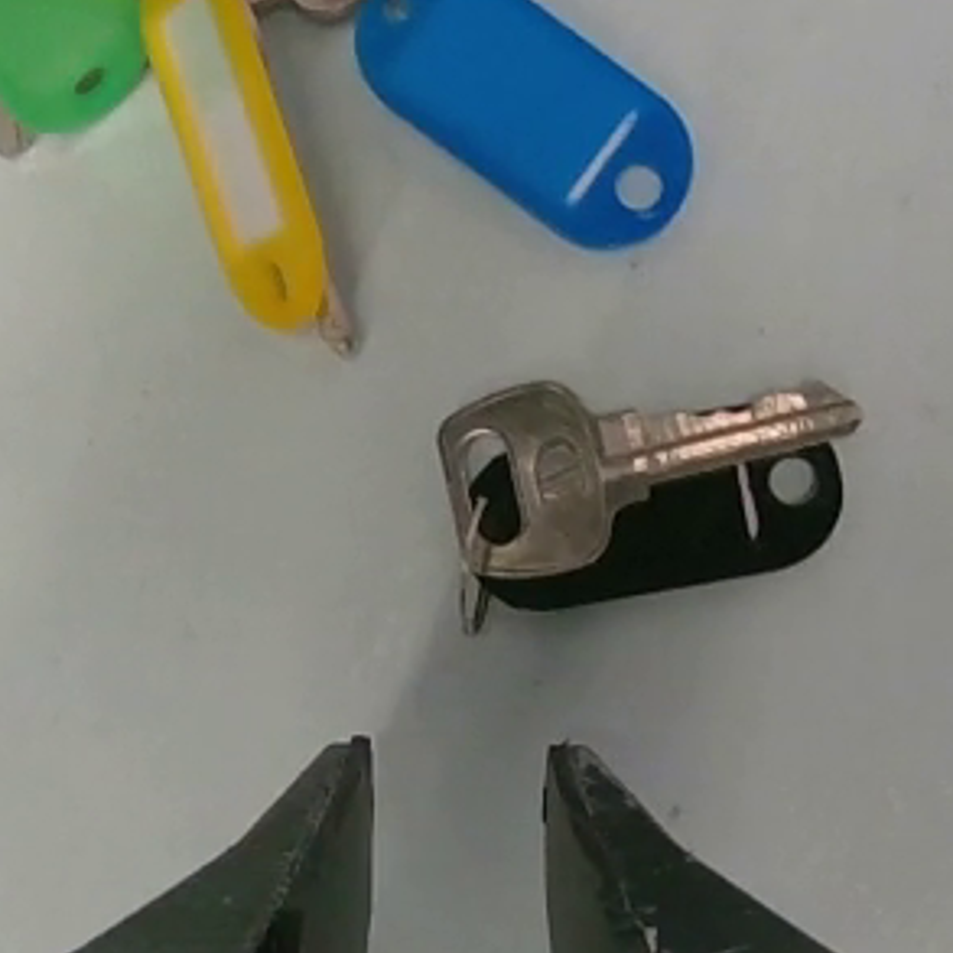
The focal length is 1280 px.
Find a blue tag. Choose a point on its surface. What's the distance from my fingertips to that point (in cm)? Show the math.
Where the fingertips would meet: at (456, 780), depth ≈ 14.9 cm
Blue tag: at (463, 56), depth ≈ 16.6 cm
Forward = object depth − fingertip depth = 16.6 − 14.9 = 1.7 cm
Right of the fingertips ≈ 0.1 cm
Down from the fingertips ≈ -9.3 cm
Distance = √(forward² + right² + down²) = √(1.7² + 0.1² + (-9.3)²) = 9.5 cm
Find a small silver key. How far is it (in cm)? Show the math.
Location: (587, 466)
Edges: (453, 499), (860, 411)
Span in pixels = √((860 − 453)² + (499 − 411)²) = 416 px
Actual span ≈ 5.4 cm
Depth = focal length × actual span ÷ span in pixels = 1280 × 5.4 ÷ 416 = 16.6 cm
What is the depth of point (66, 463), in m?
0.178
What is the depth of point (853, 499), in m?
0.168
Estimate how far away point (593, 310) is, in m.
0.173
